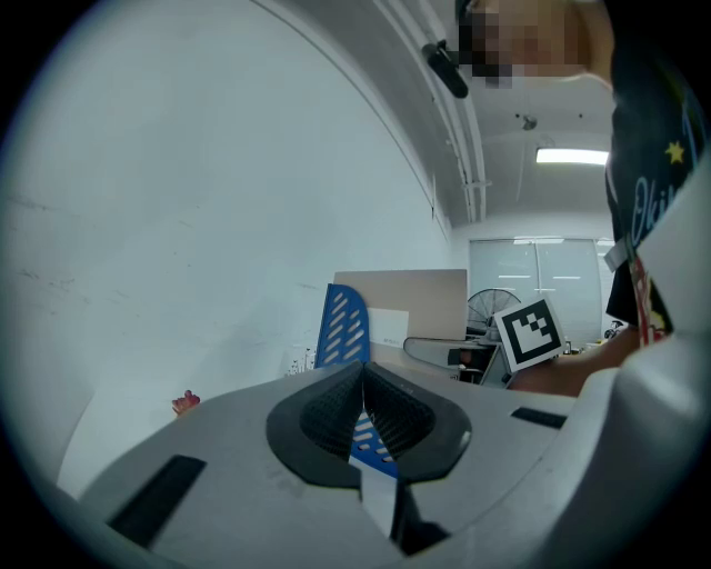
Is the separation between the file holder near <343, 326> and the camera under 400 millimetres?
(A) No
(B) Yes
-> B
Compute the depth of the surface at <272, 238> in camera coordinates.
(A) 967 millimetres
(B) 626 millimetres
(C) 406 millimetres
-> C
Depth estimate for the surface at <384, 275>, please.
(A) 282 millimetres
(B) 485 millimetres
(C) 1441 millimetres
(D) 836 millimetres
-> A
